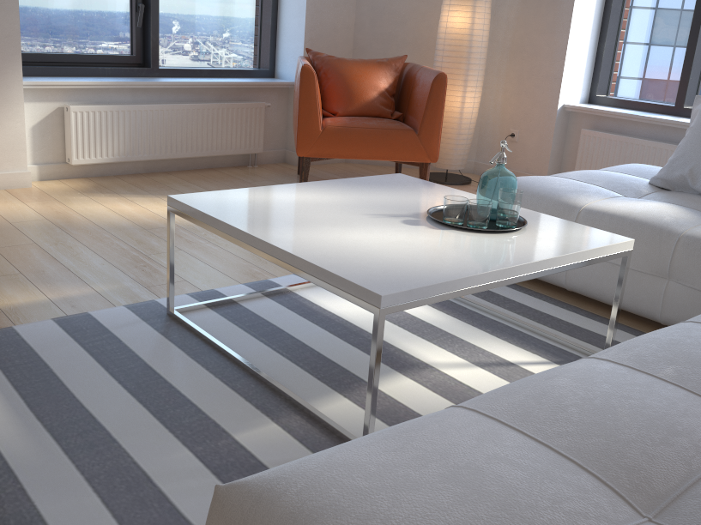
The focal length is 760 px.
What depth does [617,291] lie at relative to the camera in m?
2.53

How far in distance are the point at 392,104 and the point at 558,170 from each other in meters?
1.34

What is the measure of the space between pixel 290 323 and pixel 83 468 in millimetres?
1057

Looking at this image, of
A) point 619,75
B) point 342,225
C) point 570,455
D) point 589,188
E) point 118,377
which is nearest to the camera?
point 570,455

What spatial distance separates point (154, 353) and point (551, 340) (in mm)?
1385

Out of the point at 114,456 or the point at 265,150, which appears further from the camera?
the point at 265,150

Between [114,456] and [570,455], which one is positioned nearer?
[570,455]

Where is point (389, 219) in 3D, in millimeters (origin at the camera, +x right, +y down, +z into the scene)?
(128, -141, 2483)

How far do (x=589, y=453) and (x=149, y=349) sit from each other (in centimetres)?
155

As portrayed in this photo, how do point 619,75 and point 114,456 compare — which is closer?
point 114,456

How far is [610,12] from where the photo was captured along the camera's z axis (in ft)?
17.0

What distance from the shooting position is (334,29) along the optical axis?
5.47 metres

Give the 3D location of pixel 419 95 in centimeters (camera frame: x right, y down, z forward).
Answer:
(42, -101, 461)

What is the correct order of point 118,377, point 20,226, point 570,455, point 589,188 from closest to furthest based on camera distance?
point 570,455 → point 118,377 → point 589,188 → point 20,226

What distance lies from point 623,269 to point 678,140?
2.63 metres

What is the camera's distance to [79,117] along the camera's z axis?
4.50 meters

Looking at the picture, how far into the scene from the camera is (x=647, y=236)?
9.35 ft

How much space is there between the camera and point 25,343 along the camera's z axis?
7.77 feet

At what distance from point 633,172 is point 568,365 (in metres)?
2.48

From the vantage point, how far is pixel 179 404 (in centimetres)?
209

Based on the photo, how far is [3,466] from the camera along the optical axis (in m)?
1.74

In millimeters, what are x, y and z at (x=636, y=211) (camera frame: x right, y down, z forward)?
(1092, -196, 2965)

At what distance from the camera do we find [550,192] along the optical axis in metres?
3.22
